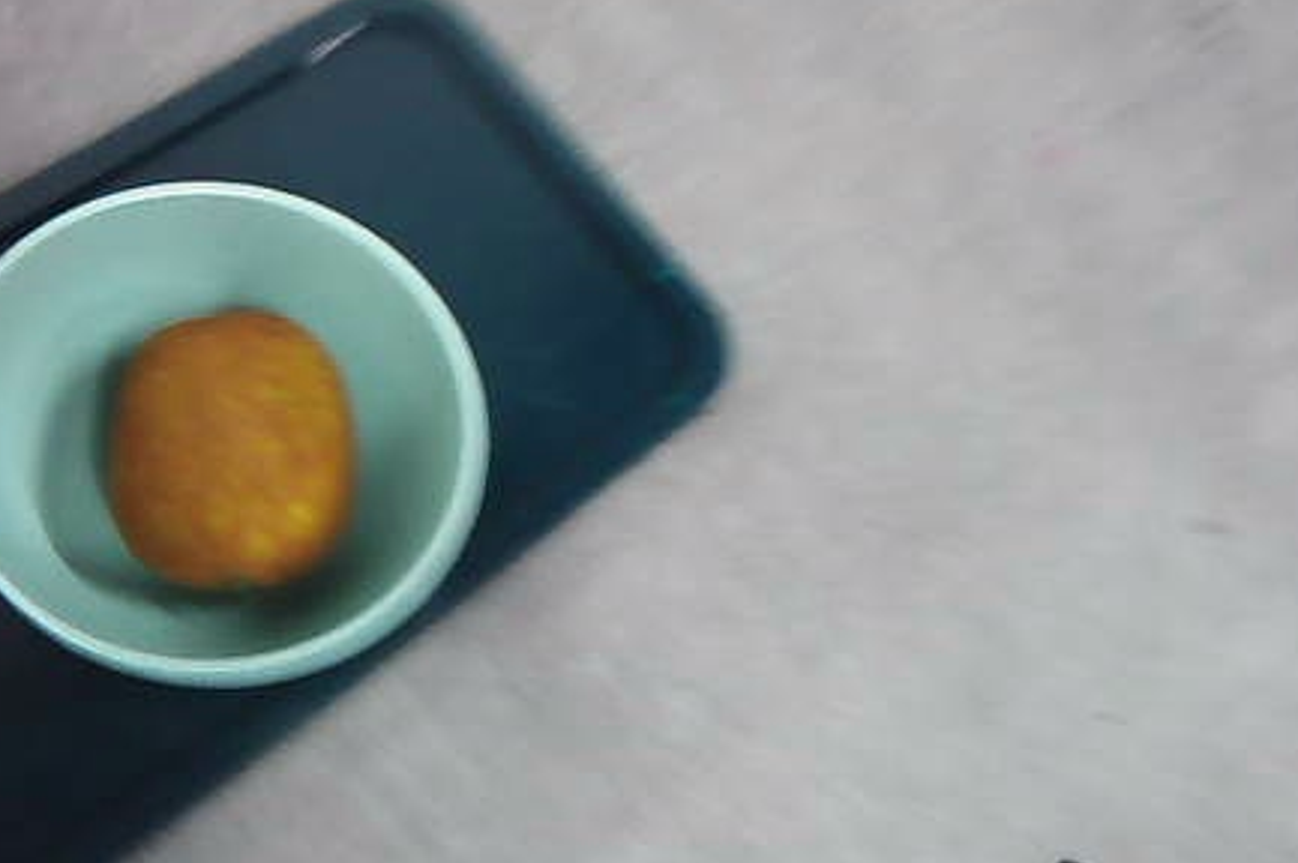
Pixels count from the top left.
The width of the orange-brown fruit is 59 mm.
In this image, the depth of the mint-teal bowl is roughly 344 mm.
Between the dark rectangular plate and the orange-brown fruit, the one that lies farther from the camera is the dark rectangular plate.
